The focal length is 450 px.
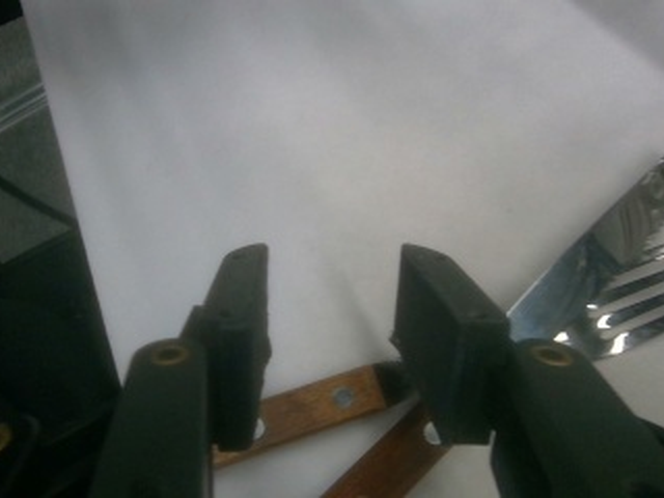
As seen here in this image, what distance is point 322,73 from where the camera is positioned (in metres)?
0.182

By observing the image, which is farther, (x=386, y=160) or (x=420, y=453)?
(x=386, y=160)

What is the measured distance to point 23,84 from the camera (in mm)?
1090

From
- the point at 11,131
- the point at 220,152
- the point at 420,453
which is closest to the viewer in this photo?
the point at 420,453

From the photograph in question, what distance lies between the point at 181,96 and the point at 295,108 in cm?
5.1

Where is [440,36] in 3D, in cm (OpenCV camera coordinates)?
(4.2, -8.4, 18.1)

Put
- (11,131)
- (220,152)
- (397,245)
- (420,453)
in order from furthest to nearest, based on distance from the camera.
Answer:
(11,131), (220,152), (397,245), (420,453)

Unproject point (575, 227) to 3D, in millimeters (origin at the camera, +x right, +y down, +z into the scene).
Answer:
(76, -7, 148)

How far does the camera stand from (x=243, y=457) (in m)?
0.128

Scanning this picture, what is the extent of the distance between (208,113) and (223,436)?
14.4 cm

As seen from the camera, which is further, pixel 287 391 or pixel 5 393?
pixel 5 393

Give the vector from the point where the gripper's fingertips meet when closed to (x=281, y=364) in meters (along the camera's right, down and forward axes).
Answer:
(-0.015, 0.030, 0.030)

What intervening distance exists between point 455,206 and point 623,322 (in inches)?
2.28

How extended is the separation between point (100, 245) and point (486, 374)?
0.482ft

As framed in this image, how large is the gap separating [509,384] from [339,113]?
0.131 m

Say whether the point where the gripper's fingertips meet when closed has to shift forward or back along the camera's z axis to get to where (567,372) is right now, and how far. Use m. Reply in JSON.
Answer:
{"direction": "back", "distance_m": 0.045}

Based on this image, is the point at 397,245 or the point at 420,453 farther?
the point at 397,245

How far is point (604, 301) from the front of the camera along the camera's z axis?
134 mm

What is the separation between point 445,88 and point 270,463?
14.4 centimetres

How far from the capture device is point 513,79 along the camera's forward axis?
0.558 feet

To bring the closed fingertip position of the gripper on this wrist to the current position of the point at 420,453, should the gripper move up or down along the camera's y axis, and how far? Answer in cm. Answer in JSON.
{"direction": "down", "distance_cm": 4.6}

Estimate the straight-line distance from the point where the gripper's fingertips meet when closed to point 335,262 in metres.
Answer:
0.041

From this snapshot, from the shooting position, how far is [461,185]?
0.519ft

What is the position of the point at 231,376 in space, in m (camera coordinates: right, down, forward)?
(-0.016, 0.020, 0.071)

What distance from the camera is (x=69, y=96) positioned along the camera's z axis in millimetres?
197

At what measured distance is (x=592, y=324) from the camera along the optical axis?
134mm

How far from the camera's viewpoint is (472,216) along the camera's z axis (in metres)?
0.154
